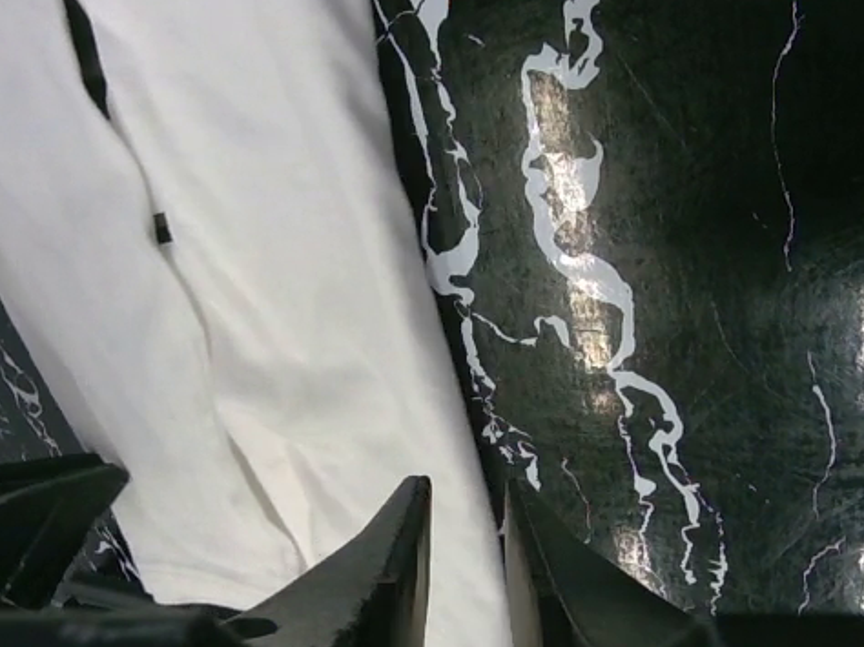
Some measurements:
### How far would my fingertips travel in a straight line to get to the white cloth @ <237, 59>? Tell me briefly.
Distance from the fingertips to the white cloth @ <237, 59>: 15.1 cm.

